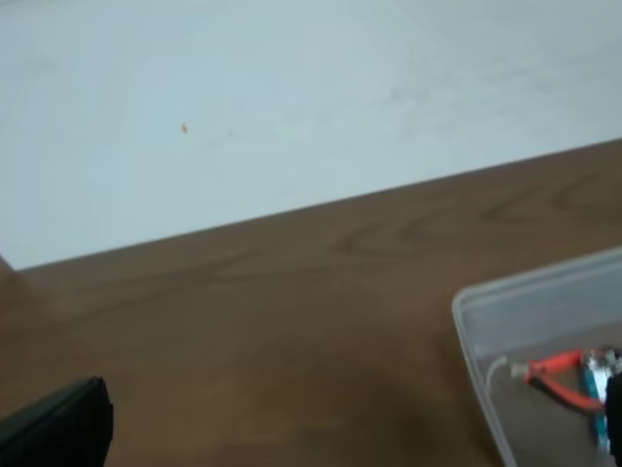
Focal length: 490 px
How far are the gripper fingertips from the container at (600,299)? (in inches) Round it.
17 inches
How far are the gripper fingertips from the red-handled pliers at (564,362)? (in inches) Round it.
17 inches
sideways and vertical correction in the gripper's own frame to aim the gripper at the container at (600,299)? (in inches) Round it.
right: 9 inches, down: 8 inches
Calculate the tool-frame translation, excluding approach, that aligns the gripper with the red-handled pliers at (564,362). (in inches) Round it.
right: 7 inches, down: 10 inches
